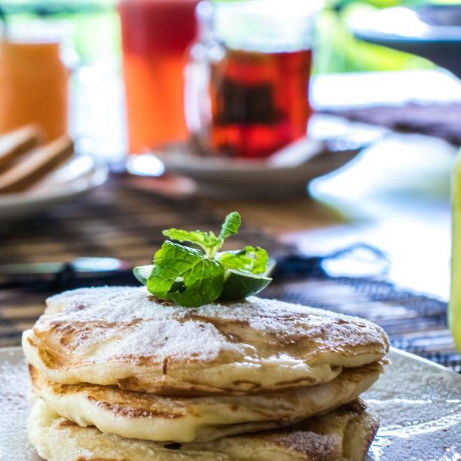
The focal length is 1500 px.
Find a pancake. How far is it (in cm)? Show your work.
Position in the image: (192, 343)
Edge pixels: (22, 337), (385, 349)
Size in the image = √((385 − 22)² + (349 − 337)²) = 363 px
True size ≈ 12.3 cm
Distance = focal length × true size ÷ size in the image = 1500 × 12.3 ÷ 363 = 50.8 cm
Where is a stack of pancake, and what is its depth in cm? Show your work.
Position in the image: (202, 390)
Edge pixels: (31, 381), (364, 406)
Size in the image = √((364 − 31)² + (406 − 381)²) = 334 px
True size ≈ 11.2 cm
Distance = focal length × true size ÷ size in the image = 1500 × 11.2 ÷ 334 = 50.3 cm
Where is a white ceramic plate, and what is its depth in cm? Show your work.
Position in the image: (251, 173)
Edge pixels: (164, 165), (350, 161)
Size in the image = √((350 − 164)² + (165 − 161)²) = 186 px
True size ≈ 11.7 cm
Distance = focal length × true size ÷ size in the image = 1500 × 11.7 ÷ 186 = 94.4 cm
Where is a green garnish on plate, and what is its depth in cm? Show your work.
Position in the image: (204, 268)
Edge pixels: (134, 272), (268, 261)
Size in the image = √((268 − 134)² + (272 − 261)²) = 134 px
True size ≈ 4.8 cm
Distance = focal length × true size ÷ size in the image = 1500 × 4.8 ÷ 134 = 53.7 cm
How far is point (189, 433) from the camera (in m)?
0.495
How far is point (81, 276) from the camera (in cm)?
73.7
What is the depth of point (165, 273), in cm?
53.2
